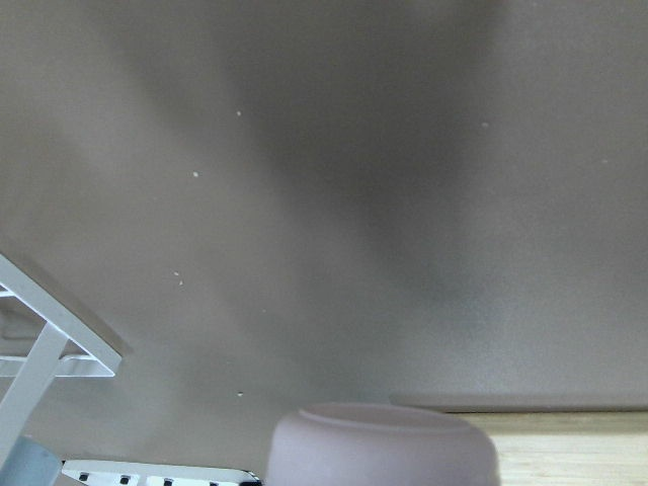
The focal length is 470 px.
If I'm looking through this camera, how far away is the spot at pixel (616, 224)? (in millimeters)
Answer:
195 mm
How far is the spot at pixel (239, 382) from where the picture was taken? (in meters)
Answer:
0.359 m
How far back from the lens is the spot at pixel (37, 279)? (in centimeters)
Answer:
27.9 cm
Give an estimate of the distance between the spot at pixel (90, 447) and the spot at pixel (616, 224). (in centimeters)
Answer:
59.1 cm
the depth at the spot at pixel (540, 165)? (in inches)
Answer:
7.0 in
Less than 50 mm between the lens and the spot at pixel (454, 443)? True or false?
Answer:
False
